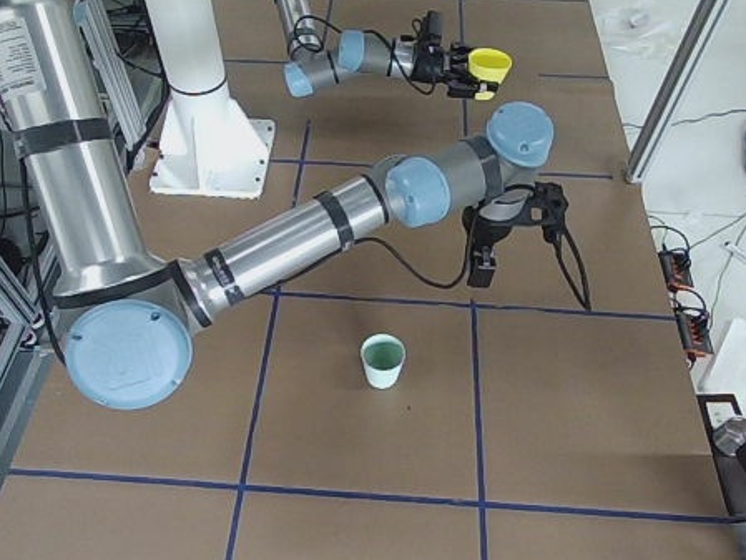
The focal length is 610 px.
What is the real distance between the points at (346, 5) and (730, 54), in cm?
122.1
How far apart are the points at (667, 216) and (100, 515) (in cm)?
141.7
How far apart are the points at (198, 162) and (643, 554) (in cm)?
116.1
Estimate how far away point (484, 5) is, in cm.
189.6
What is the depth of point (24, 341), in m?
2.083
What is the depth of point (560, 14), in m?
1.870
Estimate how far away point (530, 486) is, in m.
1.026
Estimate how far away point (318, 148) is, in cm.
151.1
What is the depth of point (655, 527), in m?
0.985
